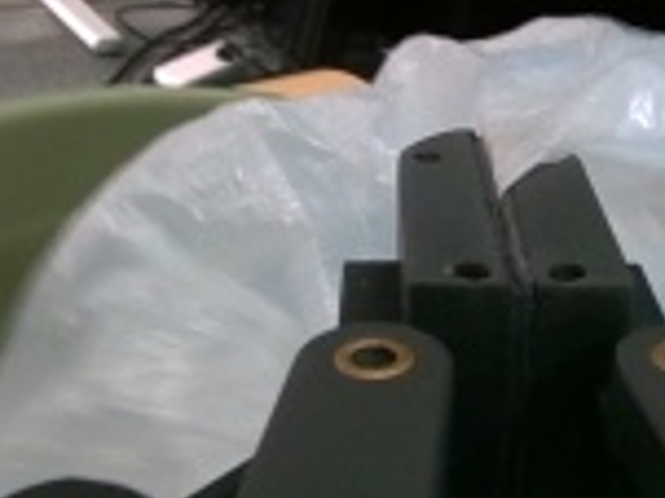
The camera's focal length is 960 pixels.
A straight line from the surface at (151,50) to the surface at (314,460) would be 75 inches long.
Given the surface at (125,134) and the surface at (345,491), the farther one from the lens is the surface at (125,134).
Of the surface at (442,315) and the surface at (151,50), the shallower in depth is the surface at (442,315).
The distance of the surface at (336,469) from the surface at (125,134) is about 7 inches.
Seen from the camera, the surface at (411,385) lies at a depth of 3 inches.
